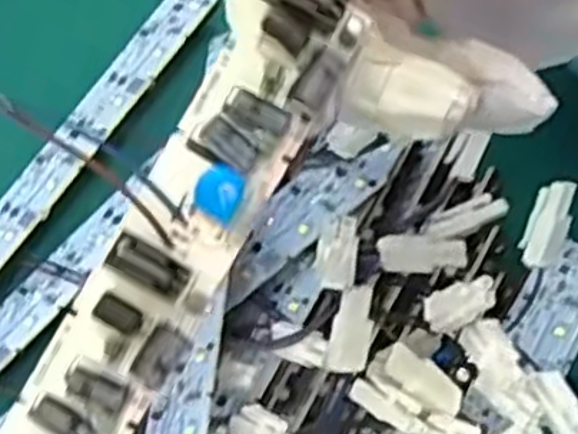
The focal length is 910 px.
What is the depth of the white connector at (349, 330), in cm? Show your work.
Opposite edges: (363, 285), (343, 374)
True span ≈ 2.7 cm
Apparent span = √((363 - 343)² + (374 - 285)²) = 91 px
Depth = focal length × true span / apparent span = 910 × 2.7 / 91 = 27.0 cm
